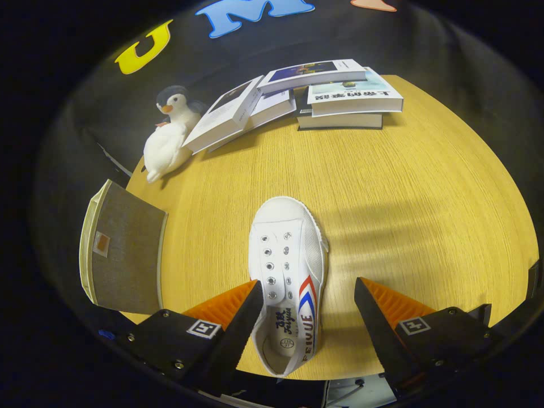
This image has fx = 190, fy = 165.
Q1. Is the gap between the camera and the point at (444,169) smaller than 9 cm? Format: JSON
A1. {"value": false}

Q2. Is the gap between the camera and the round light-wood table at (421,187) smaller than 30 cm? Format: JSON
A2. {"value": true}

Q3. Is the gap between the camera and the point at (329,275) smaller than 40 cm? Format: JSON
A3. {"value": true}

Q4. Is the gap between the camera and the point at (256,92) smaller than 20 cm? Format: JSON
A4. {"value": false}

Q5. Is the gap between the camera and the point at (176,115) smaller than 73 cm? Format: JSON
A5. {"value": true}

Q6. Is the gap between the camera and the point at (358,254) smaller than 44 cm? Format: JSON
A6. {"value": true}

